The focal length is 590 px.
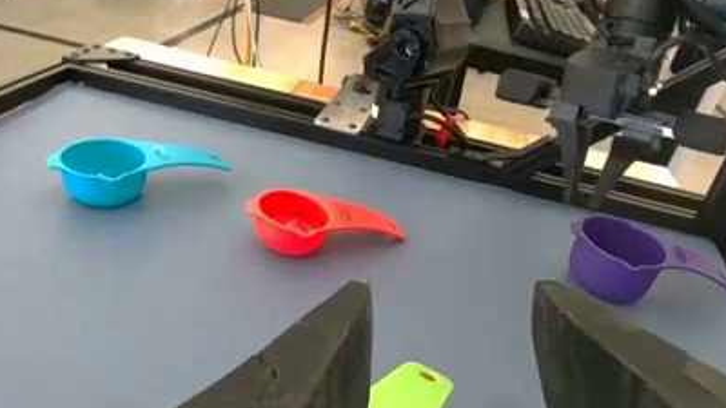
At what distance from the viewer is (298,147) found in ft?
2.02

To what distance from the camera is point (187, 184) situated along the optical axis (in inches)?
20.44

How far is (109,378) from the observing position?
33.3cm

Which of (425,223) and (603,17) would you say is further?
(425,223)

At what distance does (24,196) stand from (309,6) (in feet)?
12.12

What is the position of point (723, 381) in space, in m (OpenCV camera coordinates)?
(0.042, 0.021, 0.065)

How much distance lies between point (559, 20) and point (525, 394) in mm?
781

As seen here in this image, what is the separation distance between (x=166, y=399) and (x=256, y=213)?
6.10 inches

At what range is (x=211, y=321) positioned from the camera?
15.05 inches

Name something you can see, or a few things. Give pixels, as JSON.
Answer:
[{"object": "purple cup", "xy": [623, 256]}]

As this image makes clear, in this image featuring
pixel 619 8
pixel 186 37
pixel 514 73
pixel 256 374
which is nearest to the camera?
pixel 256 374

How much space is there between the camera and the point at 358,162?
60.9 cm

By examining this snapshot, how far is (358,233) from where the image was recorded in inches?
19.52

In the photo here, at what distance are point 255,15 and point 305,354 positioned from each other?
3.894ft

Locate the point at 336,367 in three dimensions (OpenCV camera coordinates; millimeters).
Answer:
(-3, 20, 73)

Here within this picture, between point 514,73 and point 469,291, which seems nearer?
point 469,291

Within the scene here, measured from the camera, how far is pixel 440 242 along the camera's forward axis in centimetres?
50.6

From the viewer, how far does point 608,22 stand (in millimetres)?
440
